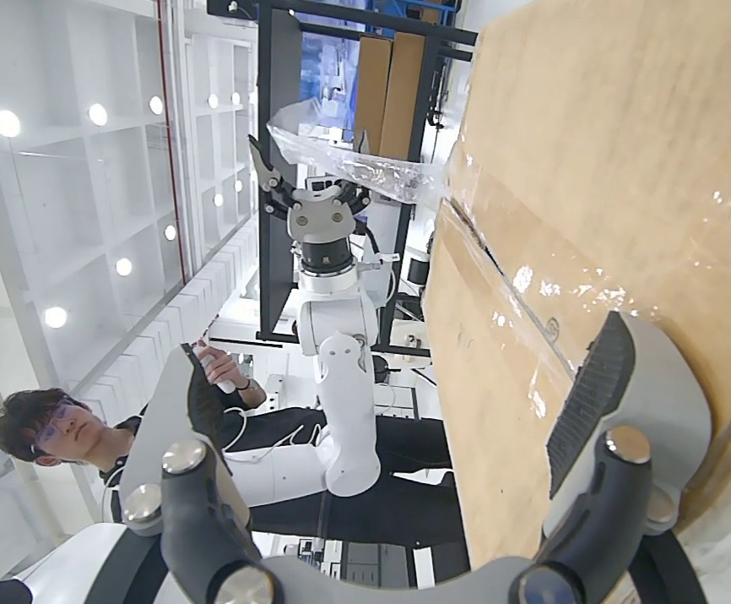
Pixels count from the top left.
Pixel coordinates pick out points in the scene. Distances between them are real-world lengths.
[INFO] straight-line distance point x=582, y=446 to point x=92, y=558: 576 mm.
[INFO] foreground pick, point x=549, y=336 vs point x=610, y=519: Point x=610, y=519.
[INFO] farther item, point x=87, y=43 vs point x=544, y=123: Point x=87, y=43.
